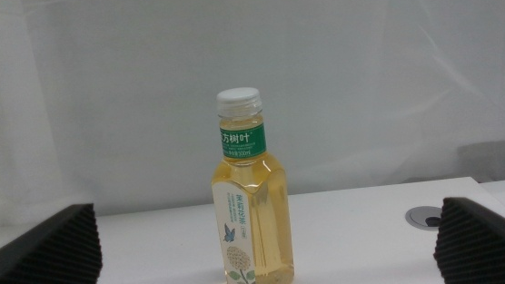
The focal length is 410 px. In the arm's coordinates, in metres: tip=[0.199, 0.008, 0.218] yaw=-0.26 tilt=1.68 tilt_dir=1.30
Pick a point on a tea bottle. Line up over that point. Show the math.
Tea bottle: at (248, 220)
Going straight down, the gripper lands: below the image
Gap right in the image ≈ -0.021 m
Gap up in the image ≈ 0.222 m
Image right, in the arm's axes = (cos(yaw), sin(yaw)) = (cos(-0.26), sin(-0.26)) = (0.966, -0.257)
Image up, in the arm's axes = (-sin(yaw), cos(yaw)) = (0.257, 0.966)
Move = gap right · image right + gap up · image up = -0.021 · (0.966, -0.257) + 0.222 · (0.257, 0.966) = (0.037, 0.220) m
Target = tip + move = (0.199, 0.008) + (0.037, 0.220) = (0.236, 0.228) m
Distance to move = √(0.037² + 0.220²) = 0.223 m
Lined up already (within 0.02 m)? 0.223 ≥ 0.02, so no
